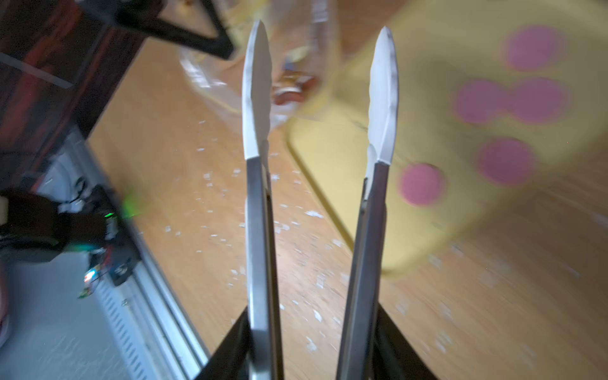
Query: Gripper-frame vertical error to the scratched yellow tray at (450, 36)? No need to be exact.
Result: up: 5 inches
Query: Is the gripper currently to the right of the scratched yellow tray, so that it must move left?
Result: no
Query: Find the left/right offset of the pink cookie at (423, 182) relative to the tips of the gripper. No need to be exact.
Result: right: 5 inches
